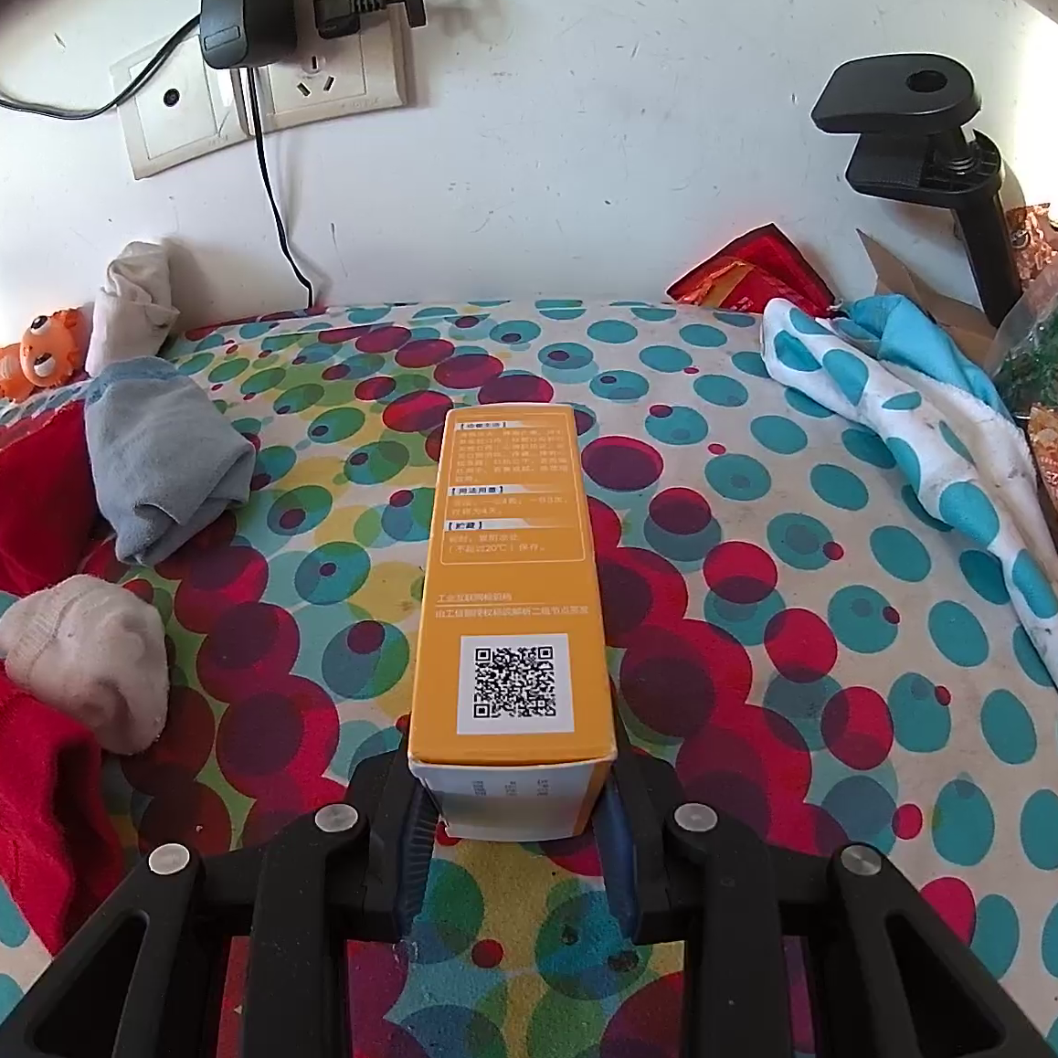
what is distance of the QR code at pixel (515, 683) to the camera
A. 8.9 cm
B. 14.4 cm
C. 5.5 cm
A
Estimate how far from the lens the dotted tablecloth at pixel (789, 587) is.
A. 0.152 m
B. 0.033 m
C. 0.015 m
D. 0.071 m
A
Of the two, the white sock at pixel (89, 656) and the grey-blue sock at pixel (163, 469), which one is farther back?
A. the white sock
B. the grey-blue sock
B
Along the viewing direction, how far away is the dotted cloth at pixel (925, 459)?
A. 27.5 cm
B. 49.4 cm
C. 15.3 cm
C
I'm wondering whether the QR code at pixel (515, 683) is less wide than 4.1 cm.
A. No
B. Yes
B
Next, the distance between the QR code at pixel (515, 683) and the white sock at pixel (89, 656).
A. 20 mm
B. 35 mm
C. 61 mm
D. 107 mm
D
